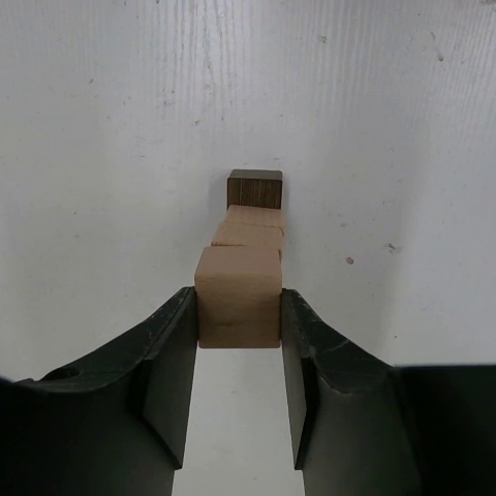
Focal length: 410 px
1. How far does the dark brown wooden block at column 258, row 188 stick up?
approximately 0.030 meters
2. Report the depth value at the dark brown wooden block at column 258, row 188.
approximately 0.215 meters
